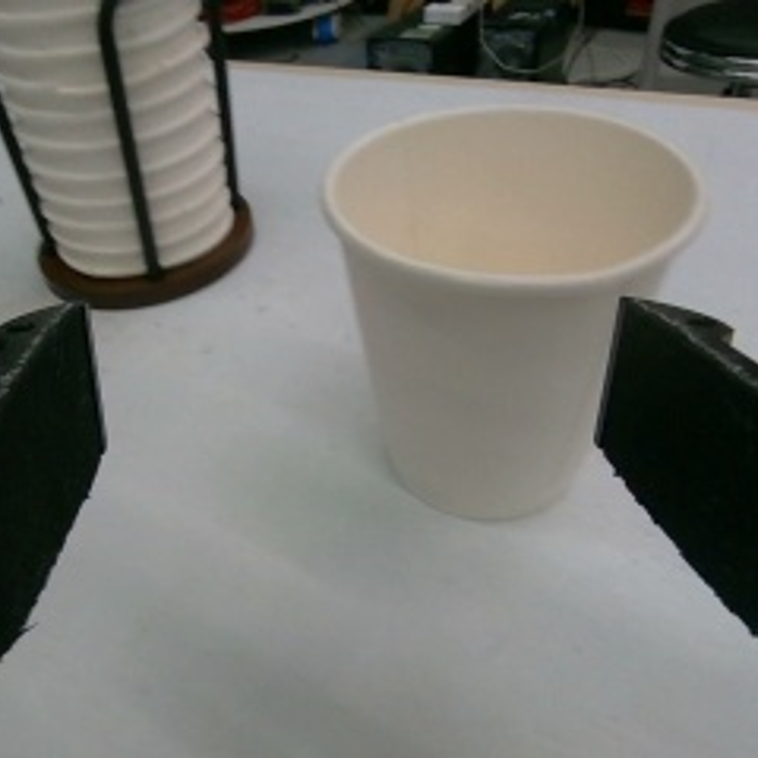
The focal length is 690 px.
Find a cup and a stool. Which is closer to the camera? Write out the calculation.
Cup: pixel (513, 213), depth ≈ 20.3 cm
Stool: pixel (750, 42), depth ≈ 108.4 cm
Compare the depths: 20.3 < 108.4
Closer: cup
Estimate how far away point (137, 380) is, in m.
0.27
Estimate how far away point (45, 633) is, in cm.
18.8
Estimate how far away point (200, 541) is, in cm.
20.5
